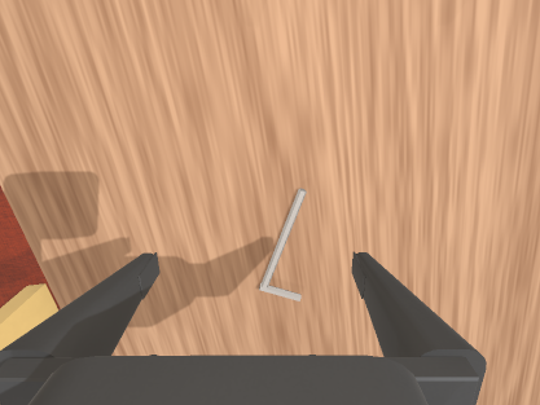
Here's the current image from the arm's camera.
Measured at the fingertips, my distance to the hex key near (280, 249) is 0.065 m.
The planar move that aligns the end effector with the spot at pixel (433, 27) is 0.087 m right and 0.098 m up.
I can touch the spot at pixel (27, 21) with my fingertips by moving 0.116 m left, 0.101 m up and 0.059 m forward.
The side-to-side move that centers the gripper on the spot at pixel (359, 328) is 0.068 m right.
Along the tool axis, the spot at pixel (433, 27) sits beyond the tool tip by 0.059 m.
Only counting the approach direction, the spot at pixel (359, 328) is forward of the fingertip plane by 0.064 m.
